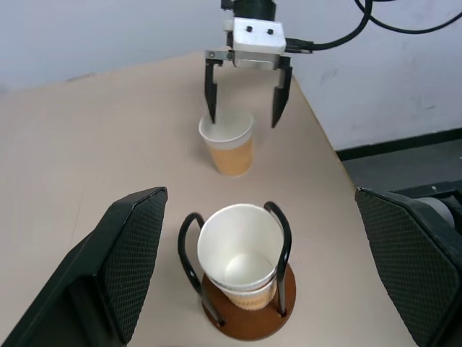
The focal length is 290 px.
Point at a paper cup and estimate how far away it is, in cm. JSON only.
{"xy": [227, 137], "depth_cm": 38.2}
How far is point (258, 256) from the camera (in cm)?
31.7
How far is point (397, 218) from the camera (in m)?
0.077
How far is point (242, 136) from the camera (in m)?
0.356
